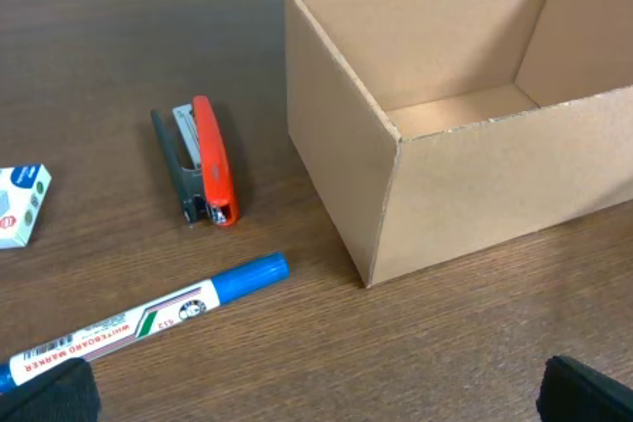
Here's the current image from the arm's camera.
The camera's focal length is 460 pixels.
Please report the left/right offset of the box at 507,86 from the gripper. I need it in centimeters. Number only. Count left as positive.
-14.3

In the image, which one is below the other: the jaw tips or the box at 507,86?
The jaw tips.

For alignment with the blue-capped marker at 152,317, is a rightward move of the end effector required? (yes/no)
No.

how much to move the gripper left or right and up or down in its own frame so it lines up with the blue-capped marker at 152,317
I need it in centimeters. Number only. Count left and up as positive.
(8.1, -6.4)

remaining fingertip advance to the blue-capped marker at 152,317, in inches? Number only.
4.0

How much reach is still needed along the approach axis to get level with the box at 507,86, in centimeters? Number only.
29.7

